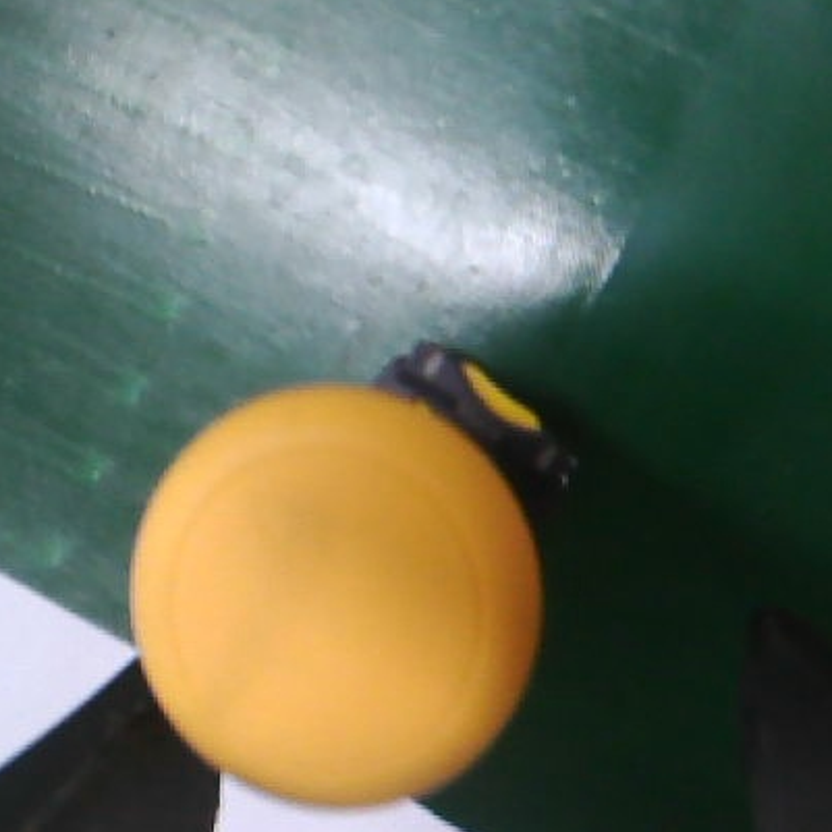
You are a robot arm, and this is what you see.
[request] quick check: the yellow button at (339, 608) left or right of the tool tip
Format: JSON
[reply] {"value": "left"}
